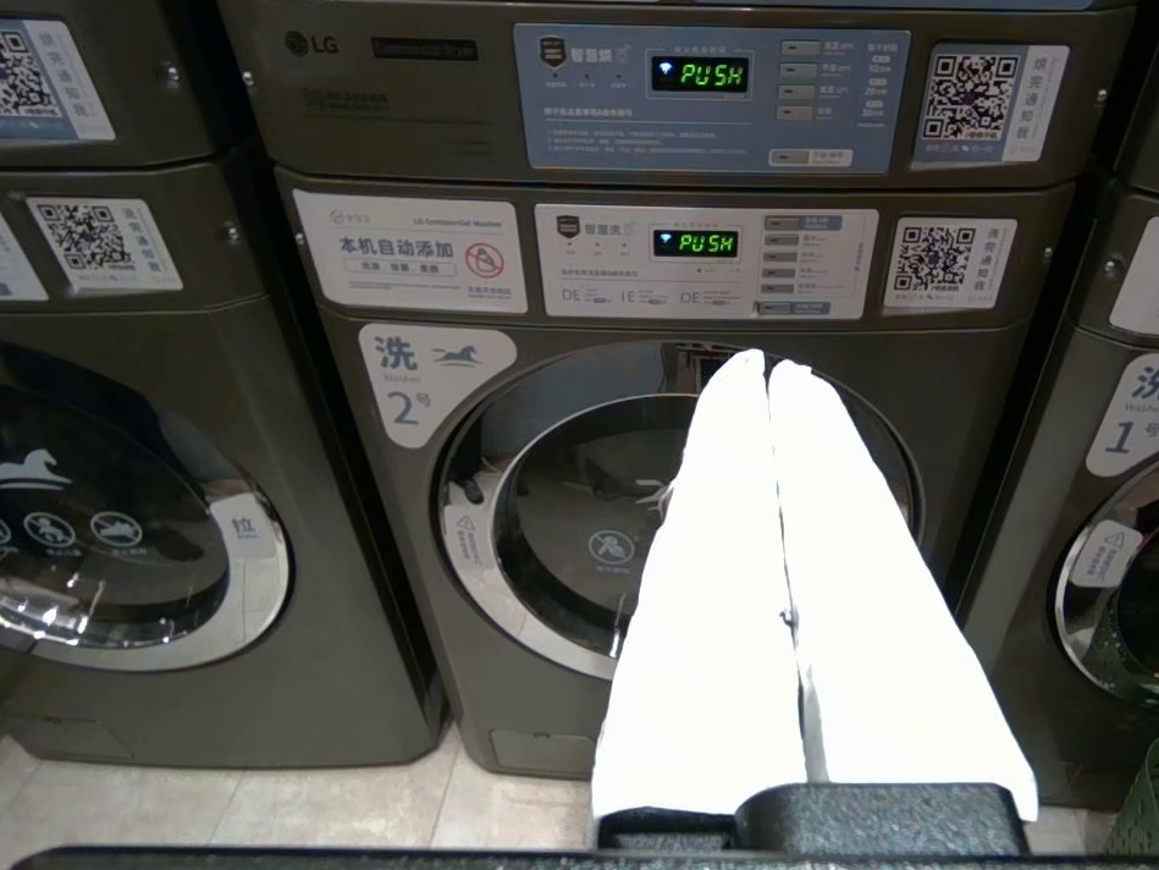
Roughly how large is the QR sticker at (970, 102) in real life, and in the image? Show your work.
True size ≈ 6.1 cm
Edge pixels: (969, 140), (973, 54)
Size in pixels = √((973 − 969)² + (140 − 54)²) = 86 px
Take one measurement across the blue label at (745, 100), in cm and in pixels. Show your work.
True size ≈ 28.1 cm
Edge pixels: (522, 97), (899, 103)
Size in pixels = √((899 − 522)² + (103 − 97)²) = 377 px
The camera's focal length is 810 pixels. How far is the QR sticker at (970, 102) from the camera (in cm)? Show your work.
Distance = focal length × true size ÷ size in pixels = 810 × 6.1 ÷ 86 = 57.5 cm
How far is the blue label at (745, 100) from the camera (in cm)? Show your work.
Distance = focal length × true size ÷ size in pixels = 810 × 28.1 ÷ 377 = 60.4 cm
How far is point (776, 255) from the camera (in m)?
0.676
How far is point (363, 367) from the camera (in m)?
0.770
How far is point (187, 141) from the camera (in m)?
0.656
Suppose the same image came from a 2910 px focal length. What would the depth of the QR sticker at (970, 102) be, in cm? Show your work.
Distance = focal length × true size ÷ size in pixels = 2910 × 6.1 ÷ 86 = 206.4 cm
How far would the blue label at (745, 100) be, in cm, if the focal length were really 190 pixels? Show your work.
Distance = focal length × true size ÷ size in pixels = 190 × 28.1 ÷ 377 = 14.2 cm
